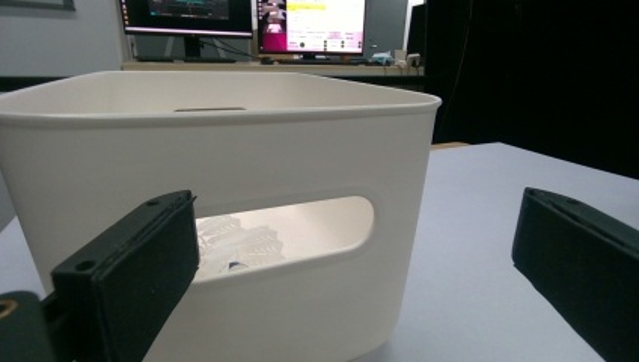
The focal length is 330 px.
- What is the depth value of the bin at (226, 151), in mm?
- Roughly 110 mm.
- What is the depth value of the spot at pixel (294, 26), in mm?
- 1749 mm from the camera.
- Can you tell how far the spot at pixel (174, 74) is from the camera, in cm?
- The camera is 31.7 cm from the spot at pixel (174, 74).
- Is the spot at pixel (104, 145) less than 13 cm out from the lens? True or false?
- True
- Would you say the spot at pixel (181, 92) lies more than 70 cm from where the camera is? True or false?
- False
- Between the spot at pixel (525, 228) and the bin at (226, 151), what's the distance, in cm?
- About 9.3 cm apart.
